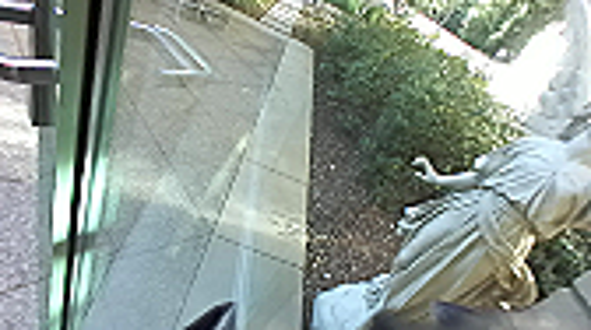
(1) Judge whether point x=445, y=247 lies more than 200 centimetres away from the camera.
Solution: No.
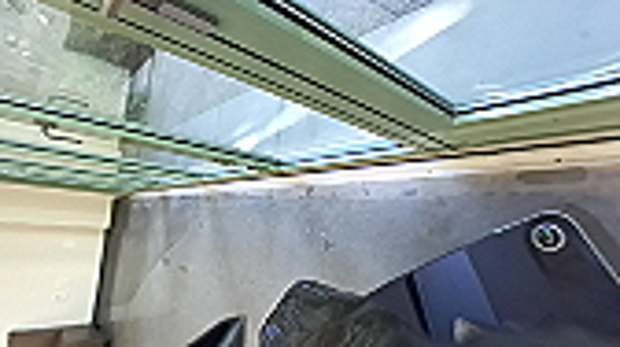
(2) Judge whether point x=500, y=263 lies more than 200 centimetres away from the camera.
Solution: No.
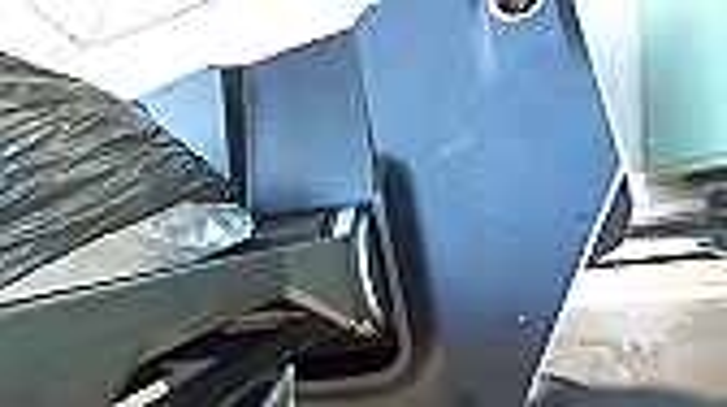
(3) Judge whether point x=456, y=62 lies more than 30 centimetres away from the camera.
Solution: Yes.
